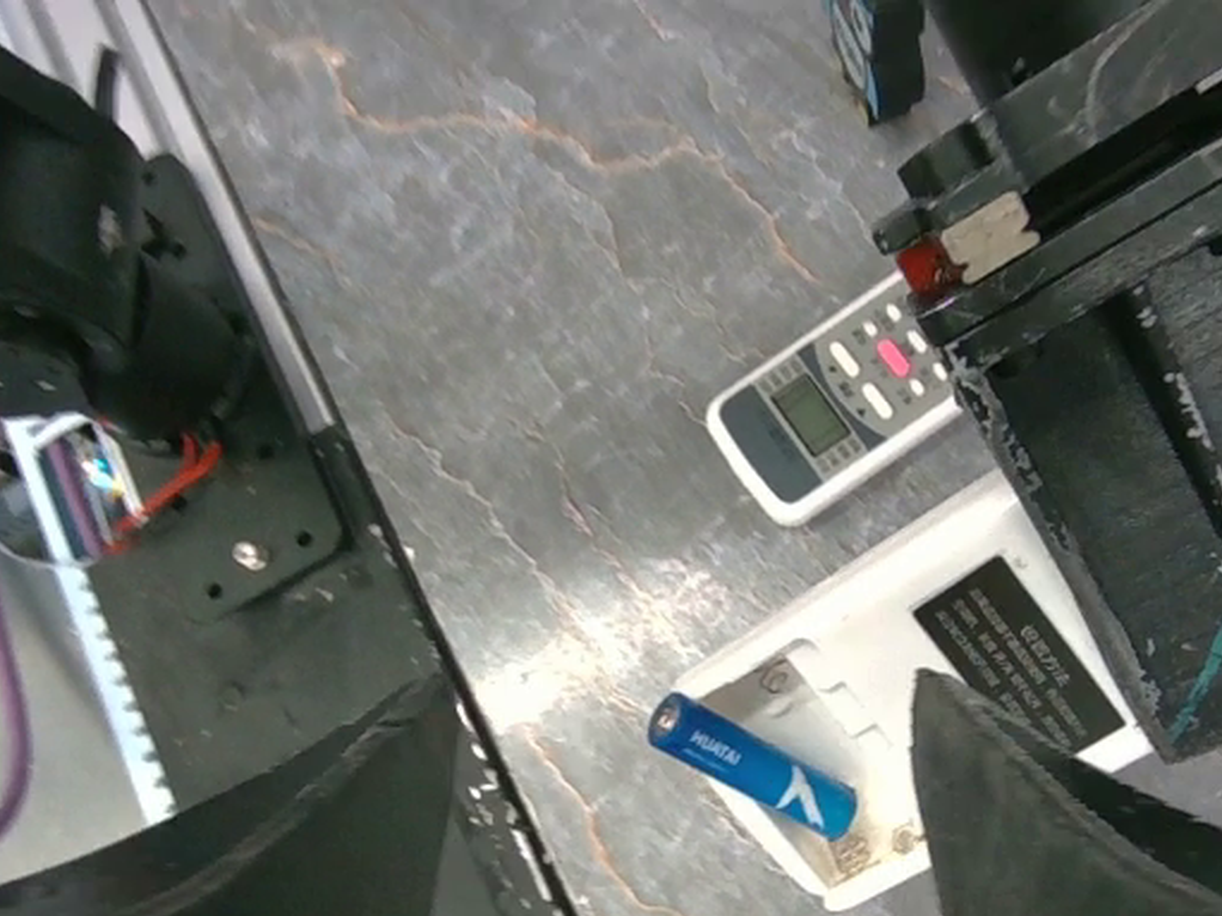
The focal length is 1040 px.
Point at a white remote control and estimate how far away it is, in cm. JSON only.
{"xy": [840, 400], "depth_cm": 35.5}
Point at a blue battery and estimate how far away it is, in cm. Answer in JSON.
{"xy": [692, 730], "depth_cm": 17.3}
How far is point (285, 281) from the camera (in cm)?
42.0
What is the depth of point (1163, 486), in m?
0.147
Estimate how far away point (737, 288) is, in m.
0.387
